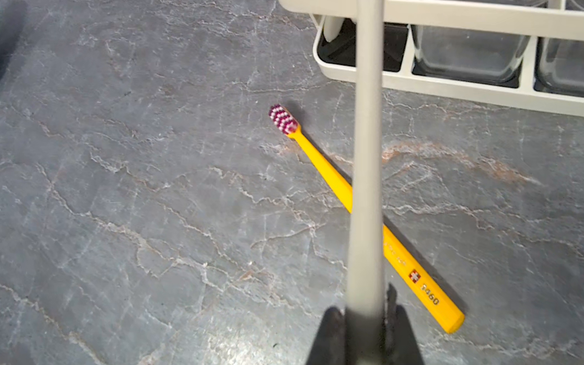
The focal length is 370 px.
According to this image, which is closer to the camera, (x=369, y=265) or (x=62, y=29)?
(x=369, y=265)

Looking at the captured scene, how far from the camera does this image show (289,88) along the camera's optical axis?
28.7 cm

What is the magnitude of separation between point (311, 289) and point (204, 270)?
0.258ft

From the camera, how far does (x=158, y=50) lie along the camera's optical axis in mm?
346

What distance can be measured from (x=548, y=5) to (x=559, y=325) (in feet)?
0.524

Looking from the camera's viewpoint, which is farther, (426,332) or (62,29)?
(62,29)

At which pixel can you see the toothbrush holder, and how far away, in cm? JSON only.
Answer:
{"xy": [570, 21], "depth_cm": 13.3}

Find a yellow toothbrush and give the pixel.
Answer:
(342, 189)

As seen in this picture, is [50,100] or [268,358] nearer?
[268,358]

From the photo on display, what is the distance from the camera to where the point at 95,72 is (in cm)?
36.8

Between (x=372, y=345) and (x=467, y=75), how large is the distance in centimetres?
19.1

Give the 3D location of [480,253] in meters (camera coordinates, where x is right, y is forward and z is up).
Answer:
(0.115, 0.214, -0.040)

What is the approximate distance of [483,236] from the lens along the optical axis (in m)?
0.215

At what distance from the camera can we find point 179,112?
1.055 ft

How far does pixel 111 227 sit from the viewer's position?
1.049 feet

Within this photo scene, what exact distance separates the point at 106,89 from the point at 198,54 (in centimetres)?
9.1

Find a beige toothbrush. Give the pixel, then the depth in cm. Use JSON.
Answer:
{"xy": [366, 86], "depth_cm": 9.4}

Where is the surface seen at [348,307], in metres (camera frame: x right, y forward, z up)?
(0.015, 0.095, -0.028)

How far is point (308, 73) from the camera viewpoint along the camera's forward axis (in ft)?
0.931

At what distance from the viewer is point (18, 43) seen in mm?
417
